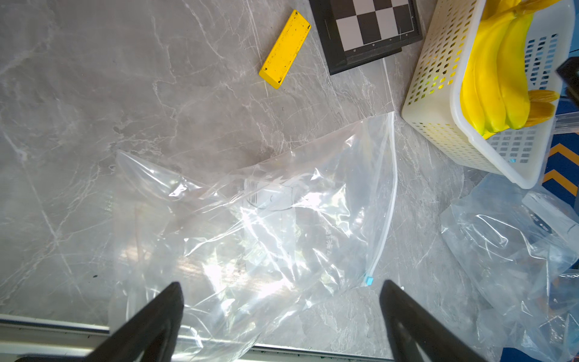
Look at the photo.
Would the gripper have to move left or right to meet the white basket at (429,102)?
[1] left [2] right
[2]
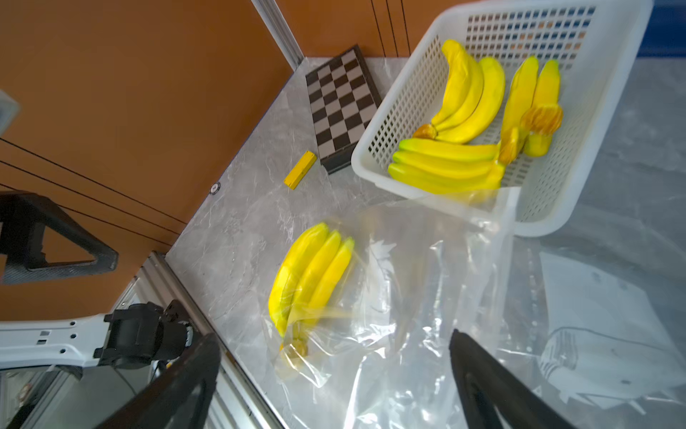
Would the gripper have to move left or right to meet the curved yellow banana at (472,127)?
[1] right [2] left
[1]
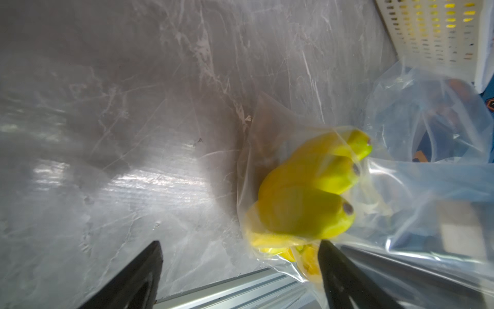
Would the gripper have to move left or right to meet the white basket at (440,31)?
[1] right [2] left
[1]
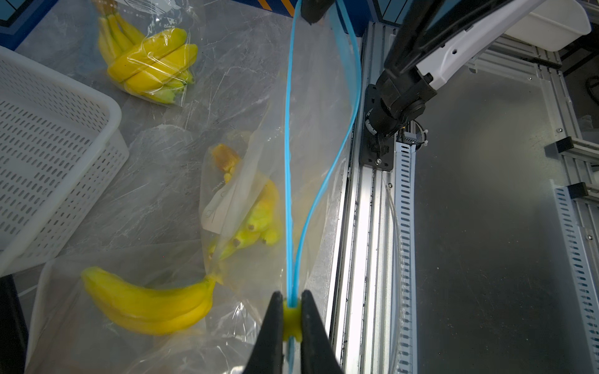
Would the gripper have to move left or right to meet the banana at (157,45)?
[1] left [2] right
[1]
